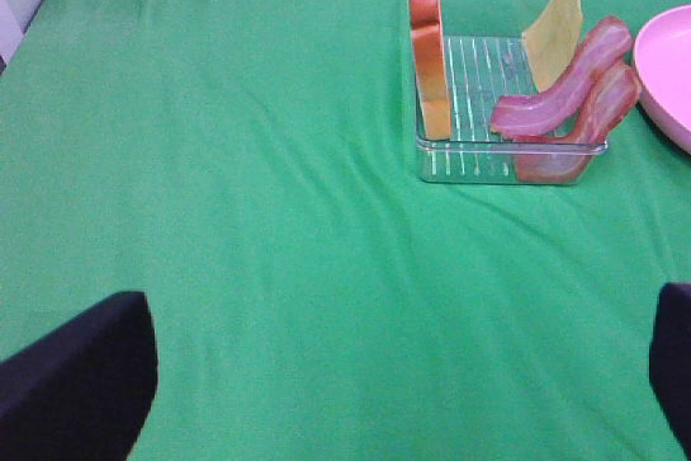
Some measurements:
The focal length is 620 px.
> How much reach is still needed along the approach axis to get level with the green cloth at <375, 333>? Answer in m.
Approx. 0.221 metres
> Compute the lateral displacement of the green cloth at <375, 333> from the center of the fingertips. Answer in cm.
Left: 1.4 centimetres
